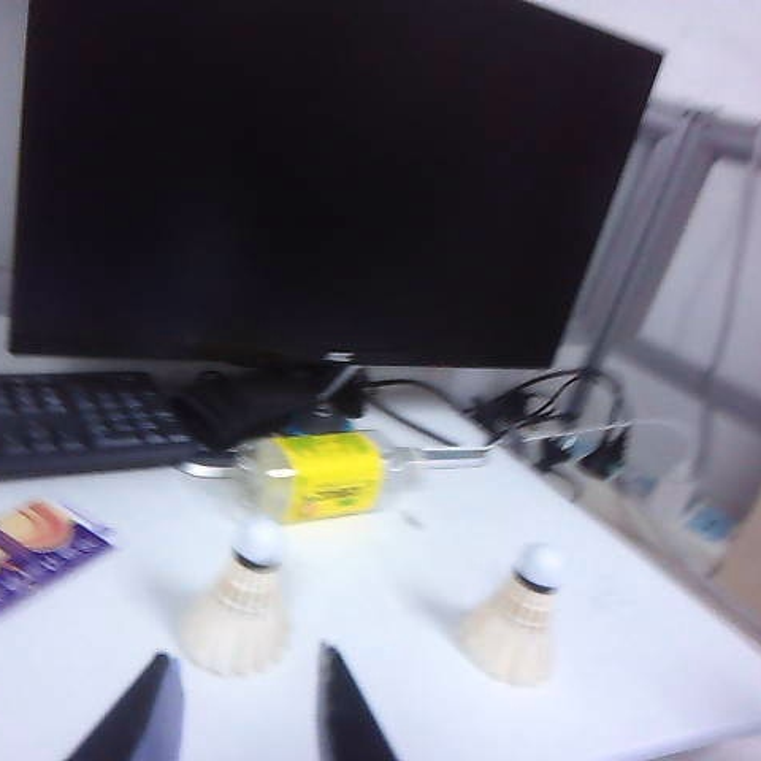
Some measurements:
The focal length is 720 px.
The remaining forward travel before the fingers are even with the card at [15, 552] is 274 mm.
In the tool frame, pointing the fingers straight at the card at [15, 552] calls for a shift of 183 mm to the left and 229 mm down.
